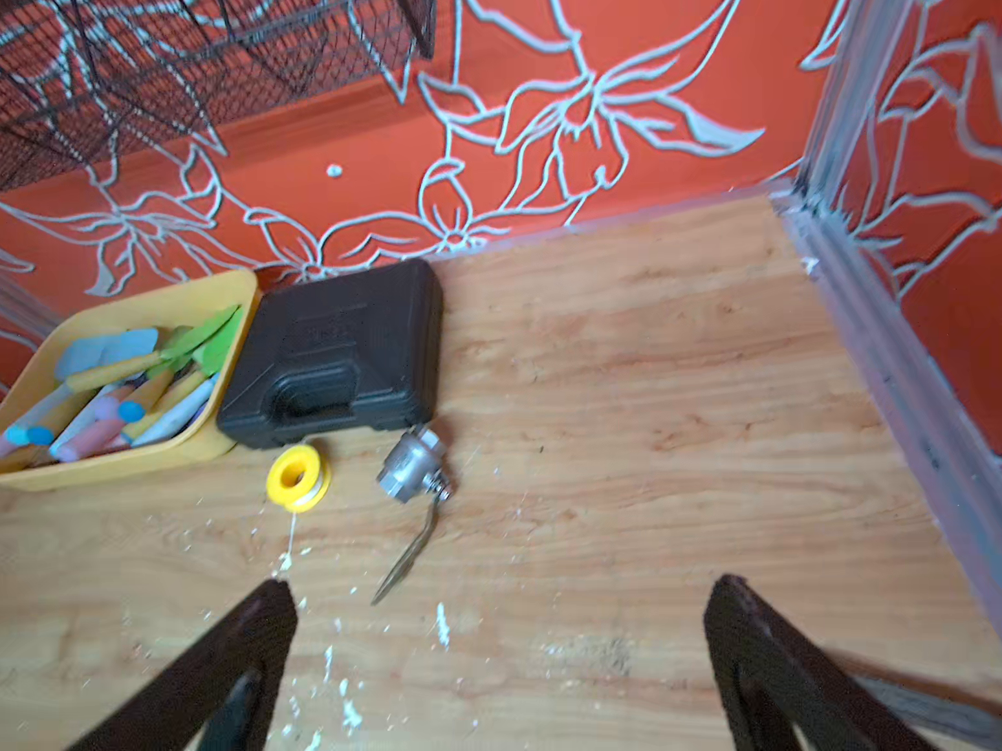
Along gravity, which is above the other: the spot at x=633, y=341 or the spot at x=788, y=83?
The spot at x=788, y=83.
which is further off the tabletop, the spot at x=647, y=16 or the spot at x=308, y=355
The spot at x=647, y=16.
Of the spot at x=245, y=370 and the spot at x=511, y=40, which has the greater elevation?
The spot at x=511, y=40.
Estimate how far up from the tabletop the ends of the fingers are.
28.3 cm.
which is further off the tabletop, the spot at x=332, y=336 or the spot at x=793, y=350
The spot at x=332, y=336.
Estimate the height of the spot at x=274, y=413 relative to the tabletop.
5.4 cm.
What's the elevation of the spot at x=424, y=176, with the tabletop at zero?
8.1 cm.
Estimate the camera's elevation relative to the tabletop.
38.7 cm.
